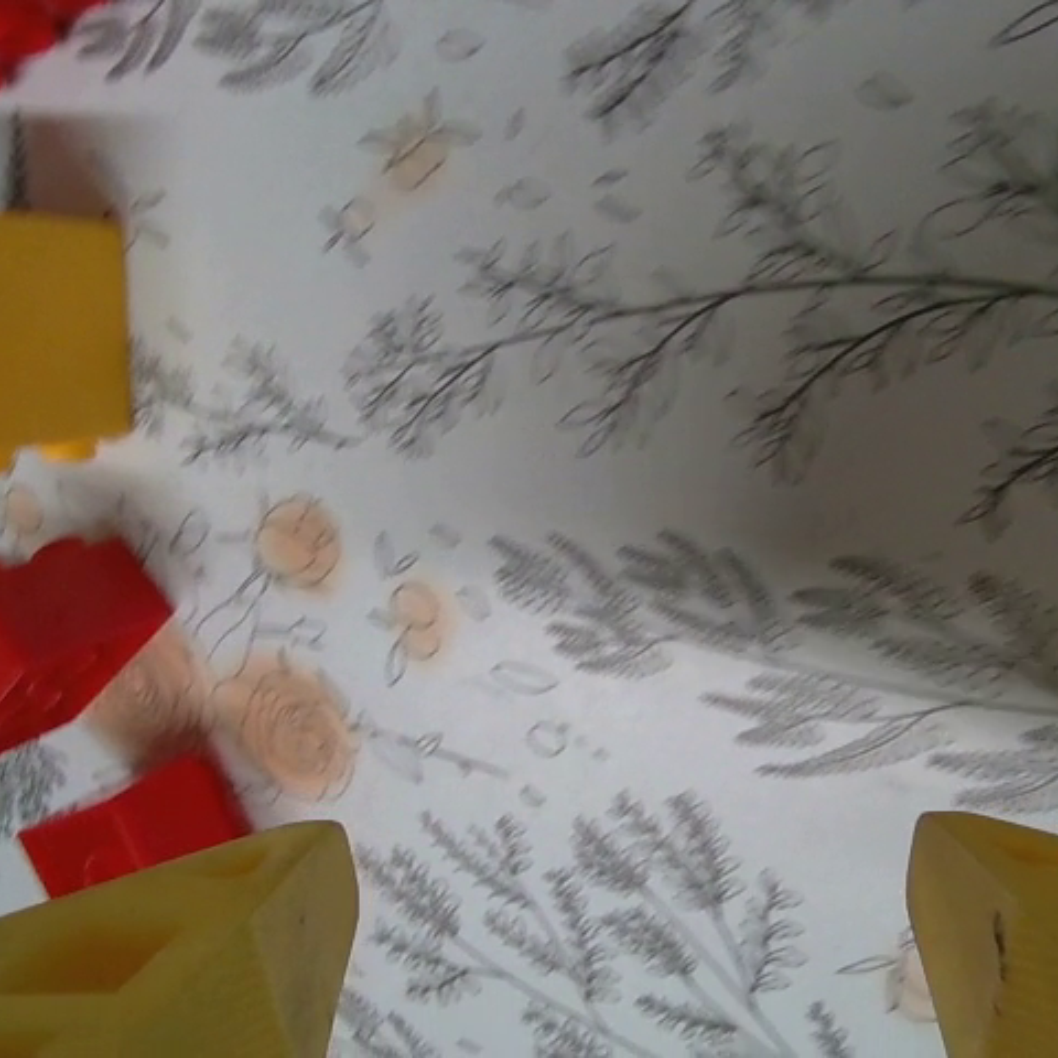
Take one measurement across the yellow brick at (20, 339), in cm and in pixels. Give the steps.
Real size ≈ 3.7 cm
Edge pixels: (20, 214), (20, 446)
Size in the image = 446 − 214 = 232 px
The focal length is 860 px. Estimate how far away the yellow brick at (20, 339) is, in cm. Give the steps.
Distance = focal length × real size ÷ size in the image = 860 × 3.7 ÷ 232 = 13.7 cm
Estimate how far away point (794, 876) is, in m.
0.13
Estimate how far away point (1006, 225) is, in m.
0.10
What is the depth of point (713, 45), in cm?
11.2
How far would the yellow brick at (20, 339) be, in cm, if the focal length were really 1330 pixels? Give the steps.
Distance = focal length × real size ÷ size in the image = 1330 × 3.7 ÷ 232 = 21.2 cm
